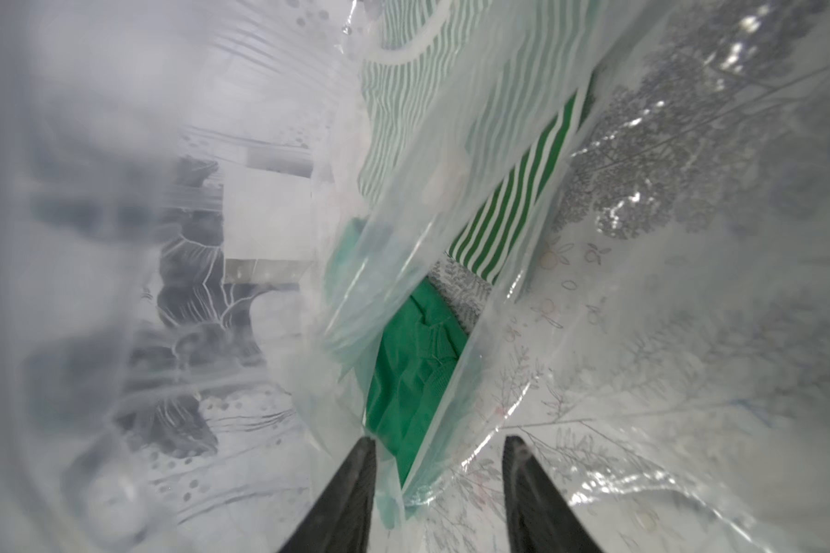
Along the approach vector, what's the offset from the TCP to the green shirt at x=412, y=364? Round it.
about 16 cm
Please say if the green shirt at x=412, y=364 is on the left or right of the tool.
left
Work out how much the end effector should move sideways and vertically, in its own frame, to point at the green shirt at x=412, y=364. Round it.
left by 3 cm; down by 11 cm
